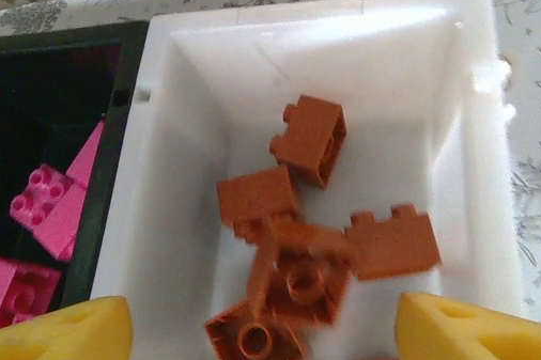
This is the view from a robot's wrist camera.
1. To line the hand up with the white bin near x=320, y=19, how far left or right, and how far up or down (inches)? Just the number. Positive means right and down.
+0.8, -2.1
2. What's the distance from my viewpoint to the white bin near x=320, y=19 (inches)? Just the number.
5.6
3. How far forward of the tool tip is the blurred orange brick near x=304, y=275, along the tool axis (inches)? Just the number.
2.0
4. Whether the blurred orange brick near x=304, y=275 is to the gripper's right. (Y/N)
Y.
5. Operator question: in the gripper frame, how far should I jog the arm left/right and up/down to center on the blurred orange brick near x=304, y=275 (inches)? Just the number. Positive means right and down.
+0.6, +1.3
